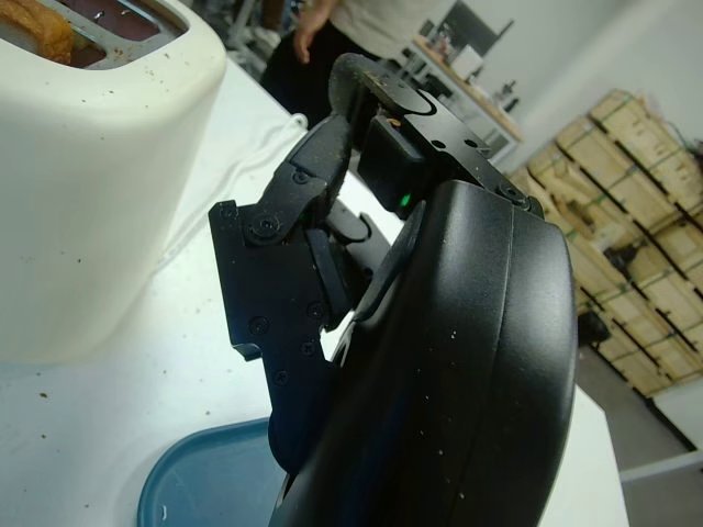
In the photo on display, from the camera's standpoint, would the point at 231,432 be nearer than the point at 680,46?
Yes

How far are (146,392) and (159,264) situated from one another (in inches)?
3.62

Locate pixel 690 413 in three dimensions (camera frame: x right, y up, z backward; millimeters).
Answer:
(2422, -1075, -2170)

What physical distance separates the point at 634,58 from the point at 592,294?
1736 millimetres

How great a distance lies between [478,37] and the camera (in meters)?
2.753

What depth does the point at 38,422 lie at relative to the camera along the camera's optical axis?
155 mm

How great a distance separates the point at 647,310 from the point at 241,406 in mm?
2838

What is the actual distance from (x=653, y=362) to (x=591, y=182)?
4.301 ft

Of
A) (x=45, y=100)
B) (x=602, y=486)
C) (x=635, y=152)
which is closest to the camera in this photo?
(x=45, y=100)

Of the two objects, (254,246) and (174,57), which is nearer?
(254,246)

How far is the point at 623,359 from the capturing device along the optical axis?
7.504ft

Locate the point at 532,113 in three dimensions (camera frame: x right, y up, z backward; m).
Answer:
(1.626, 1.214, -2.769)

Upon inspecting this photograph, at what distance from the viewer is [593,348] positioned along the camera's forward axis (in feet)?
7.755

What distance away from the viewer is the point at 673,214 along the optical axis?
195.5 cm

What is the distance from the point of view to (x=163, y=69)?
106 mm

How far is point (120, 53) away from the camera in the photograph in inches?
4.35

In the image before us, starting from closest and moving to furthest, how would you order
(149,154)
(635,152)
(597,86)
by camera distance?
(149,154) → (635,152) → (597,86)

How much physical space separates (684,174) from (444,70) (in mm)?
1714

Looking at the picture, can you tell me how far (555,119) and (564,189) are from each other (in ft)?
2.884

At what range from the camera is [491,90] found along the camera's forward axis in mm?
2894

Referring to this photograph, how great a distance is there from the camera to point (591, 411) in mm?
466

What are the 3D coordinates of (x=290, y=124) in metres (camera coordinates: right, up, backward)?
(-0.071, 0.194, -0.480)

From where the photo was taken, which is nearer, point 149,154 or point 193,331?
point 149,154
